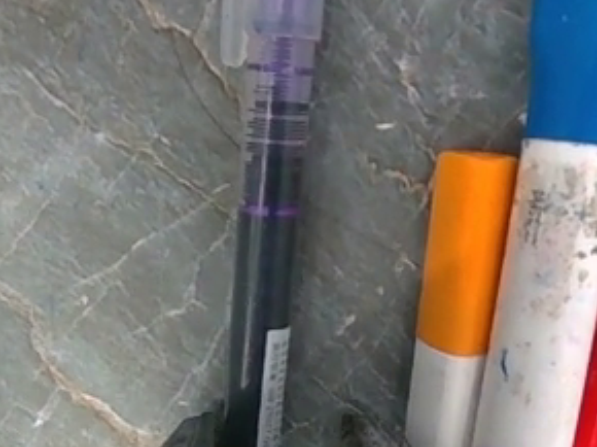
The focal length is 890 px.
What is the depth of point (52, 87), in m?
0.14
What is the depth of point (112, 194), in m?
0.14
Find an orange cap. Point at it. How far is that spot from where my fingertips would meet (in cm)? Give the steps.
Where the fingertips would meet: at (278, 433), depth ≈ 15.0 cm
Orange cap: at (476, 174), depth ≈ 13.0 cm
Forward = object depth − fingertip depth = 13.0 − 15.0 = -2.0 cm
Right of the fingertips ≈ 2.9 cm
Down from the fingertips ≈ -4.0 cm
Straight-line distance = √(forward² + right² + down²) = √((-2.0)² + 2.9² + (-4.0)²) = 5.3 cm
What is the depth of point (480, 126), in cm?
13.8
